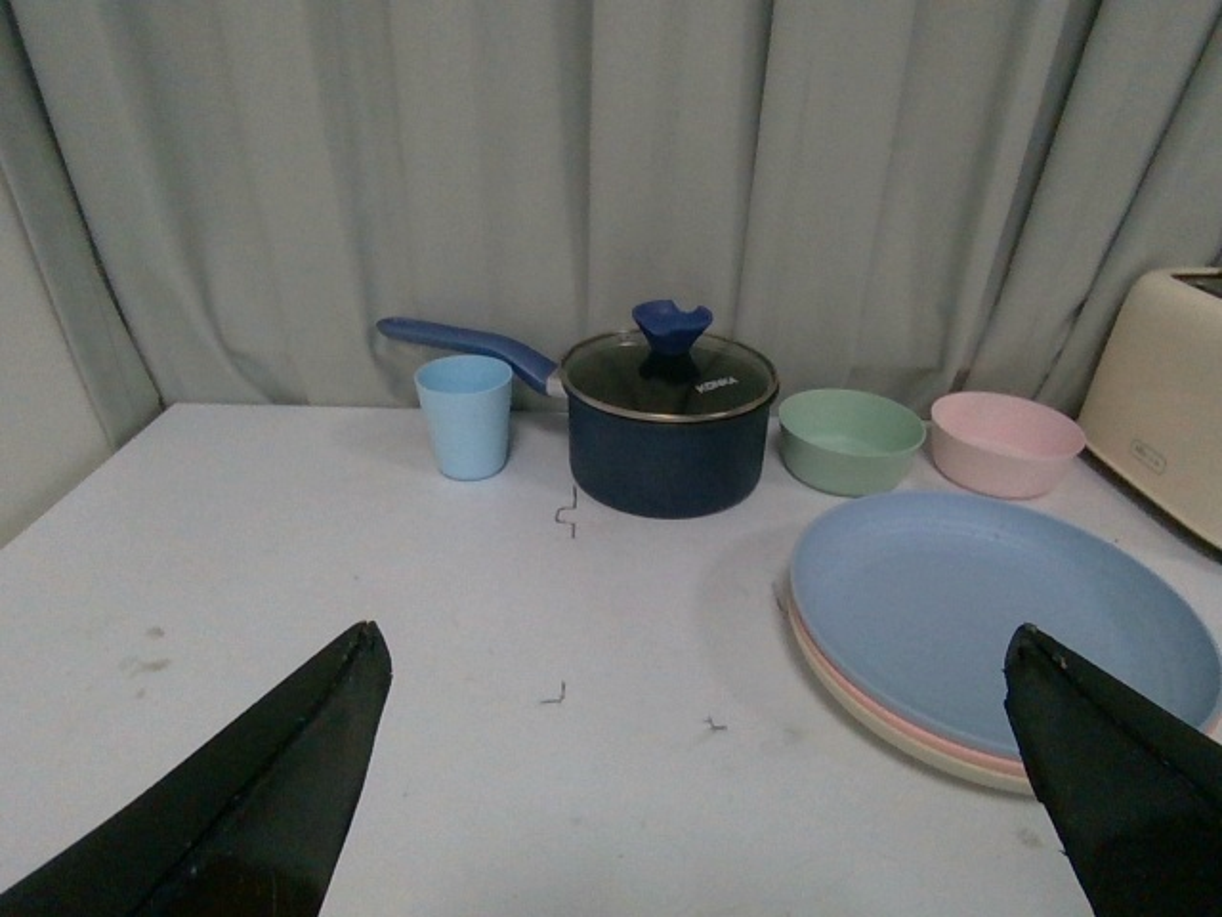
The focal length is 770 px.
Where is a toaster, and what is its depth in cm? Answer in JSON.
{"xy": [1152, 409], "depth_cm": 59.5}
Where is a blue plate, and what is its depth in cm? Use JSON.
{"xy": [913, 583], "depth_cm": 50.6}
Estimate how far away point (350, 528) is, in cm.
56.4
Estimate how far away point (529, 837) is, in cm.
35.3
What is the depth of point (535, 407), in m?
0.731
